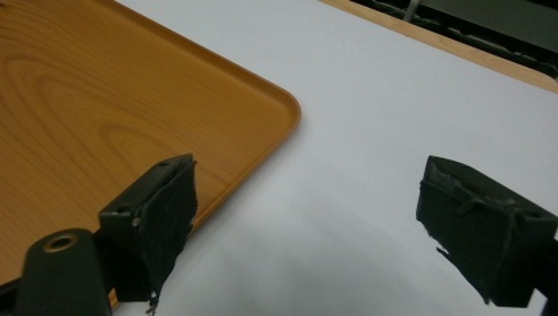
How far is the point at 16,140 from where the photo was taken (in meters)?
0.200

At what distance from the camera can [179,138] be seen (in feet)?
0.713

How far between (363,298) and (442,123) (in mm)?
192

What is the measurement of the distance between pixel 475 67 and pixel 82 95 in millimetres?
426

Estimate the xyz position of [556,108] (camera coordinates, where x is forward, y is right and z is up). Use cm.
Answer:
(31.2, 30.4, 5.4)

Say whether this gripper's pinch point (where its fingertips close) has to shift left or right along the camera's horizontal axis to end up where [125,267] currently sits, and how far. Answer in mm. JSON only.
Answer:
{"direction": "left", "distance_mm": 44}

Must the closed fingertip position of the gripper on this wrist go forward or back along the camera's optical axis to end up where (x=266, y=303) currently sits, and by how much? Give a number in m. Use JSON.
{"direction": "forward", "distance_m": 0.042}

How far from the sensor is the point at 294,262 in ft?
0.558

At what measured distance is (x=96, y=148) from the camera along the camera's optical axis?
0.666 feet

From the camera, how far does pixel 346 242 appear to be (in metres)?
0.182

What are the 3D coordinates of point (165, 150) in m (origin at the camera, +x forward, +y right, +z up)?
(0.208, -0.083, 0.005)

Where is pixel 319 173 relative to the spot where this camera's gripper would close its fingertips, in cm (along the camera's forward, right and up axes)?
(10.3, 2.2, -0.5)

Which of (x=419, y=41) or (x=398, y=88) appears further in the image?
(x=419, y=41)

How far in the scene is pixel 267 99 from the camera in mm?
259

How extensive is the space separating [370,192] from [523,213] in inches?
5.89

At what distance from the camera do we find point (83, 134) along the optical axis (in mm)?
209

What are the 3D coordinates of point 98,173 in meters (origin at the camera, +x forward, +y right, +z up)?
(0.190, -0.121, -0.010)

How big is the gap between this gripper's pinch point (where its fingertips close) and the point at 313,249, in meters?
0.083

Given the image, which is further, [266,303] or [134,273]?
[266,303]

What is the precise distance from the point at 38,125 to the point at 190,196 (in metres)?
0.198

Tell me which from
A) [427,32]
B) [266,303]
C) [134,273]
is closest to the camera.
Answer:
[134,273]

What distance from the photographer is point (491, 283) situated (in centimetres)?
6.7

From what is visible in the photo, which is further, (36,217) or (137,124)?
(137,124)

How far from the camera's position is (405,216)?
0.200 metres

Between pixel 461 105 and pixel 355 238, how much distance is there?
0.206m

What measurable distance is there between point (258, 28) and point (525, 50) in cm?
185.4

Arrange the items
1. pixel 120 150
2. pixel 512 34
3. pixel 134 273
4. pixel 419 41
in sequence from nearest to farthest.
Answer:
pixel 134 273 → pixel 120 150 → pixel 419 41 → pixel 512 34
